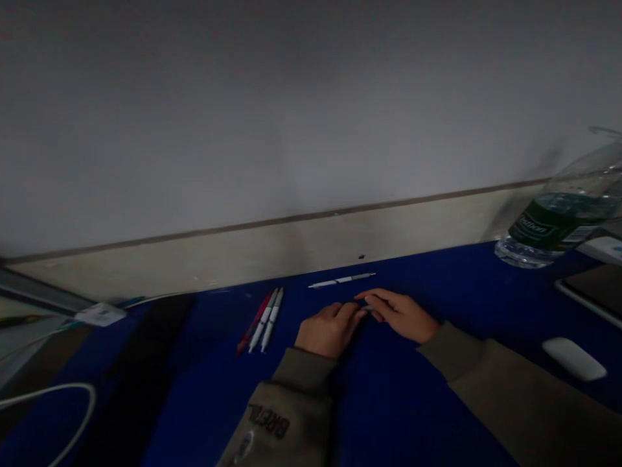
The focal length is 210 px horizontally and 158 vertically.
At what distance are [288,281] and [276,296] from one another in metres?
0.052

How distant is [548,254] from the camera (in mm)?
359

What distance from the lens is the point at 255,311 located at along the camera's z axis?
1.379 feet

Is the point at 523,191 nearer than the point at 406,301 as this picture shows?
No

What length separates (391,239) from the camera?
432mm

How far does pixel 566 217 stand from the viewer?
10.78 inches

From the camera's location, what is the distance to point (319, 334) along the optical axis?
29.3cm

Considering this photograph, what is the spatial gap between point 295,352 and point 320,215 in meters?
0.275

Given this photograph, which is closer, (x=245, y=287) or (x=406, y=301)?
(x=406, y=301)

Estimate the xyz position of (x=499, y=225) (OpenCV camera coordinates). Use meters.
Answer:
(0.427, -0.026, 0.419)

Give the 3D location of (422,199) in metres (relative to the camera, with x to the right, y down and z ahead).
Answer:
(0.205, -0.082, 0.361)

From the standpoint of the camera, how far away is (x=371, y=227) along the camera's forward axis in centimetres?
40.2

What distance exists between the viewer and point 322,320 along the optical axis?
1.010 feet

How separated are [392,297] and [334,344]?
4.77 inches

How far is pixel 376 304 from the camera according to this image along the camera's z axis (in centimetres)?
32.1

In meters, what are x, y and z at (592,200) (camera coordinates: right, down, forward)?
(0.476, -0.075, 0.287)

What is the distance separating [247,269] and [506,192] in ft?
1.813

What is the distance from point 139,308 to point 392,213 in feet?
1.906

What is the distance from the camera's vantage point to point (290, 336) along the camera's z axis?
1.194 feet

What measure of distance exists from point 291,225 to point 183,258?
0.719 feet
